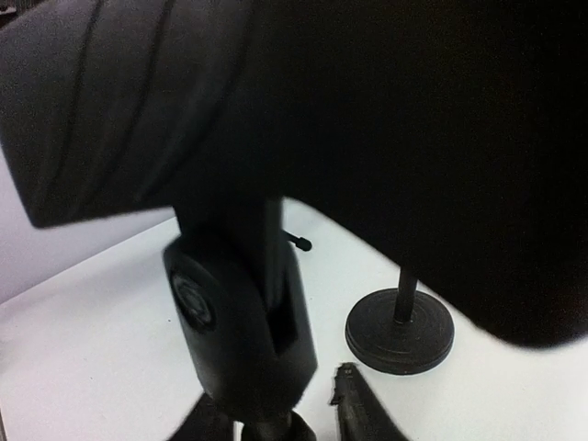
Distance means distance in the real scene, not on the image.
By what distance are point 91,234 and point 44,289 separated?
0.14 m

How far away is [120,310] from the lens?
35.4 cm

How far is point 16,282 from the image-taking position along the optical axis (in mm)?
395

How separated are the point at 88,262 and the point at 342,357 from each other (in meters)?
0.44

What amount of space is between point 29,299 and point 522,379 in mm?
639

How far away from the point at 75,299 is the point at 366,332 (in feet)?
1.27

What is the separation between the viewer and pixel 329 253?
0.44 m

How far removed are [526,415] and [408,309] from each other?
152 mm

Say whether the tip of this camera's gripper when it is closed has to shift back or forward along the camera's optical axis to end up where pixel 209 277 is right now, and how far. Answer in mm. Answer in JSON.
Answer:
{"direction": "back", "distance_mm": 42}

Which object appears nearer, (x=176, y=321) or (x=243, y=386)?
(x=243, y=386)

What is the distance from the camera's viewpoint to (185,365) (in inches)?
10.82

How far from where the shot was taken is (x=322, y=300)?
0.35 meters

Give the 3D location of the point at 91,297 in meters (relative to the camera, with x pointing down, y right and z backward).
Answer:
(0.108, -0.277, -0.380)

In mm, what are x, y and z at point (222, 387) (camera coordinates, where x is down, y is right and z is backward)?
(36, -14, -61)

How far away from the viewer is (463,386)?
217 millimetres

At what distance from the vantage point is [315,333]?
0.995ft

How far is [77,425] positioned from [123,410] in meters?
0.05

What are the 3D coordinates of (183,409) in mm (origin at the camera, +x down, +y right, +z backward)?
(161, -89, -228)

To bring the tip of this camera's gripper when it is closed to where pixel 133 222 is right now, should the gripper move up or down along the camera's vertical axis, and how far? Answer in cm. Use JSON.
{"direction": "up", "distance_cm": 4.9}

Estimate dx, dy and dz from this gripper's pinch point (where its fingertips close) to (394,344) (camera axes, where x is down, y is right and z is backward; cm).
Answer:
(6.0, 9.8, -16.8)

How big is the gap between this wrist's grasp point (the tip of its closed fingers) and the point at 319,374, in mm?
185

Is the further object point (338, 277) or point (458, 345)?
point (338, 277)

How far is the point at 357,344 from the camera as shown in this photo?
0.27 meters

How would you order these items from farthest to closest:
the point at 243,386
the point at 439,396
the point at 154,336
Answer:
the point at 154,336, the point at 439,396, the point at 243,386

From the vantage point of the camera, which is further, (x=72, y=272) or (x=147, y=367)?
(x=72, y=272)

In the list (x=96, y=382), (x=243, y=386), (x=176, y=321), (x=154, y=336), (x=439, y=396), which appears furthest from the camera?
(x=176, y=321)

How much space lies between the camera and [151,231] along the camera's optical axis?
565 millimetres
